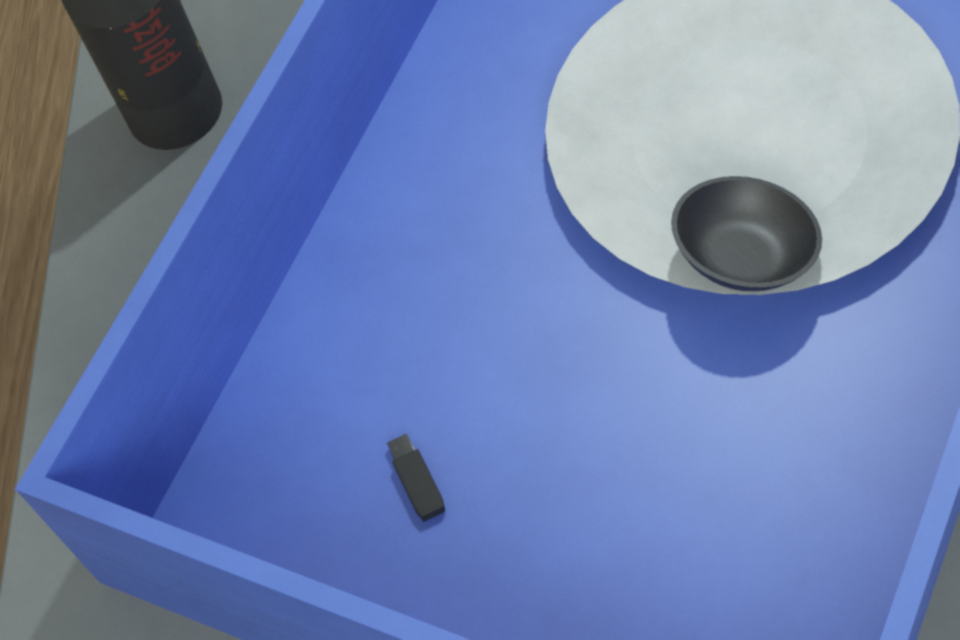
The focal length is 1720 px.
[request] is the plate seen at (753, 113) nearer to camera compared to the surface at (115, 527)
Yes or no?
[reply] No.
[request] Is the surface at (938, 425) out past 10 inches from the camera? Yes or no?
[reply] Yes.
[request] How much is the distance from the bowl seen at (746, 233) to the surface at (495, 14)?
[reply] 9 inches.
[request] What is the depth value of the plug seen at (416, 478)?
[reply] 35 inches.
[request] distance camera the bowl seen at (746, 233)
[reply] 37 inches.
[request] Depth estimate for the surface at (731, 126), please.
[reply] 39 inches.
